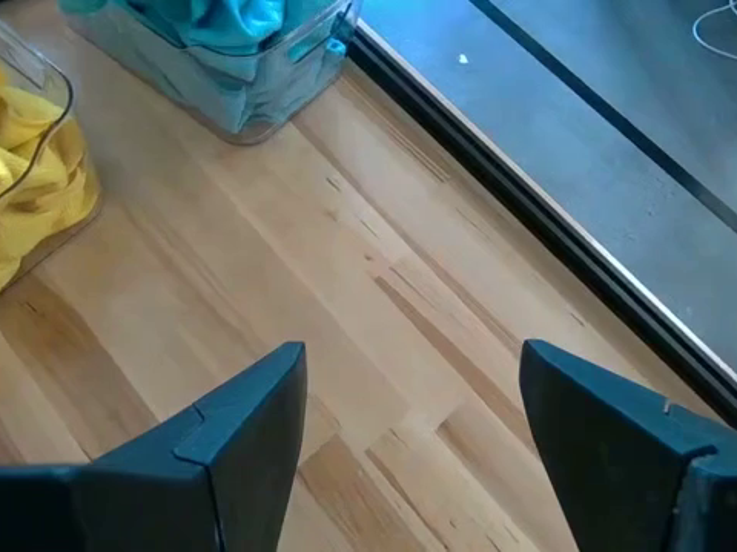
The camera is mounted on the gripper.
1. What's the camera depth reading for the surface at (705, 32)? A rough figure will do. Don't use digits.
Two hundred four centimetres.
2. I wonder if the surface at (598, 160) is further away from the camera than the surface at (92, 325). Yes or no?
Yes.
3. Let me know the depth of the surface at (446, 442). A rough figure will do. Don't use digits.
Thirty-five centimetres.
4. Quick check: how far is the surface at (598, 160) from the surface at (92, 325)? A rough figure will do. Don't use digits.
One hundred sixty-eight centimetres.
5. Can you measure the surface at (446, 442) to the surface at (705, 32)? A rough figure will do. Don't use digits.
Two hundred forty-five centimetres.
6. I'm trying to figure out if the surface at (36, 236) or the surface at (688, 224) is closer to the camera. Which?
The surface at (36, 236).
